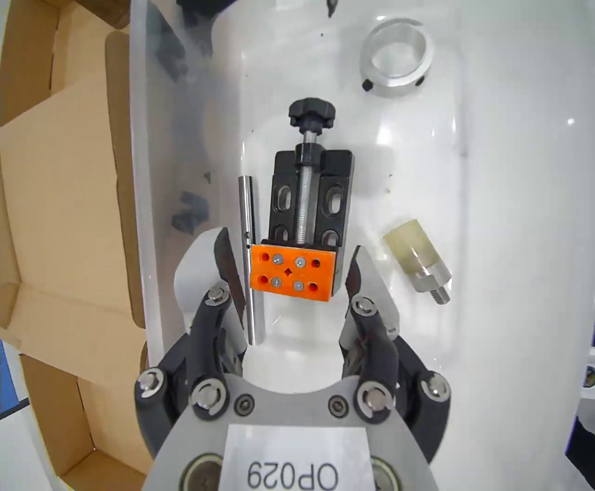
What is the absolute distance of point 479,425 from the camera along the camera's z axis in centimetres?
16.0

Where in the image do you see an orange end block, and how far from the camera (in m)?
(288, 272), 0.148 m

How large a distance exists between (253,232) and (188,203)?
62 mm

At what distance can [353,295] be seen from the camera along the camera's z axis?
9.9 centimetres

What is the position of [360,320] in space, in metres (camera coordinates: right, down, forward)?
(0.026, 0.026, 0.080)

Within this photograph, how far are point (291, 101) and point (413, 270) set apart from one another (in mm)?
163

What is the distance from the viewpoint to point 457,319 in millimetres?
160

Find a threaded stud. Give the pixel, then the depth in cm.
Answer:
(419, 260), 14.5 cm

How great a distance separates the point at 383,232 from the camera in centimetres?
17.1

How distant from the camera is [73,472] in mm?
291

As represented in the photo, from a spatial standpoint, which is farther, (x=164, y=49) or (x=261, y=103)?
(x=261, y=103)

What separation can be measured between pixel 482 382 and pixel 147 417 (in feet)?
0.713

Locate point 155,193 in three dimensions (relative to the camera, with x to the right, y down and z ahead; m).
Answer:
(-0.075, -0.032, 0.125)

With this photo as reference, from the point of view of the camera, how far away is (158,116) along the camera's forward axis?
0.125m

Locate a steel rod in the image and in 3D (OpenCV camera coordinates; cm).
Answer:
(247,208), at (-3.5, -3.5, 19.3)

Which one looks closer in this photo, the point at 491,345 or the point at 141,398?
the point at 141,398

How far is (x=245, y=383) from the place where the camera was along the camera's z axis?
65mm

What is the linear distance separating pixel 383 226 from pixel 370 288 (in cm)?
9.2

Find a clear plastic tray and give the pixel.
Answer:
(419,162)

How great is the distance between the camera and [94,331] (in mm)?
209

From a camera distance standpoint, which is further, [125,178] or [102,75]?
[102,75]

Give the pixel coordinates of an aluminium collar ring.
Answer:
(397, 57)
